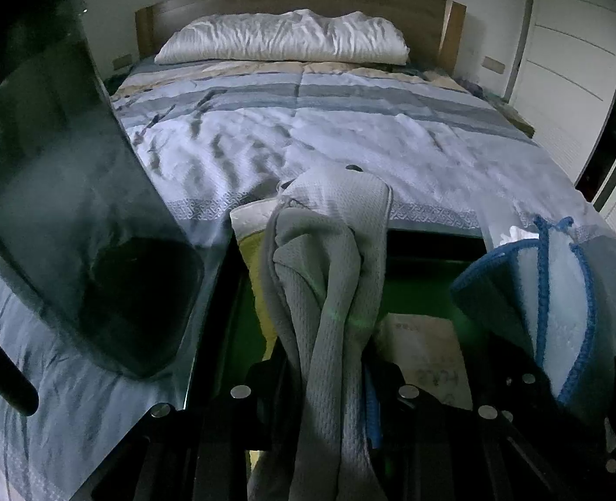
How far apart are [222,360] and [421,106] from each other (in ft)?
2.172

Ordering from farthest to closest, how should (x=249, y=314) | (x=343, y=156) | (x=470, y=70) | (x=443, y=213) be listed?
1. (x=470, y=70)
2. (x=343, y=156)
3. (x=443, y=213)
4. (x=249, y=314)

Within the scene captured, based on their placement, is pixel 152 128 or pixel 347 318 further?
pixel 152 128

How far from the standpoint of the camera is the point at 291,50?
32.72 inches

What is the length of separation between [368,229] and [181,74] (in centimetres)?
117.4

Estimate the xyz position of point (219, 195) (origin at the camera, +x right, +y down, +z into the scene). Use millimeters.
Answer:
(-94, -59, 276)

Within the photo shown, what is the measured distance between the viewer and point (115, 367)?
14.3 cm

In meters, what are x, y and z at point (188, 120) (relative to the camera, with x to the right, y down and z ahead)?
(-0.230, -0.253, 0.446)

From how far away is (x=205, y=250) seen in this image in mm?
231

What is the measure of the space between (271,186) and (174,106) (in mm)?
518

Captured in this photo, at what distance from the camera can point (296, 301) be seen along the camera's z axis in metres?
0.108

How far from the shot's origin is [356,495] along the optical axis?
5.9cm

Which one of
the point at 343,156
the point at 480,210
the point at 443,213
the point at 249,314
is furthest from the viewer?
the point at 343,156

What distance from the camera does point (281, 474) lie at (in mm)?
69

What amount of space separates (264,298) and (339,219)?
5.2cm

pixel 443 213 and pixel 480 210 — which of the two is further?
pixel 443 213

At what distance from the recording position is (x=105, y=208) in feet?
0.335

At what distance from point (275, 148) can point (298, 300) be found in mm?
294

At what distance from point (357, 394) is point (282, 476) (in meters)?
0.041

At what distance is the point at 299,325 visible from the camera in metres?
0.102

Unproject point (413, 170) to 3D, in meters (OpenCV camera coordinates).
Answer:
(0.130, -0.103, 0.315)

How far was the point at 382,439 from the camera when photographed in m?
0.061

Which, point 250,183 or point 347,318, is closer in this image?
point 347,318
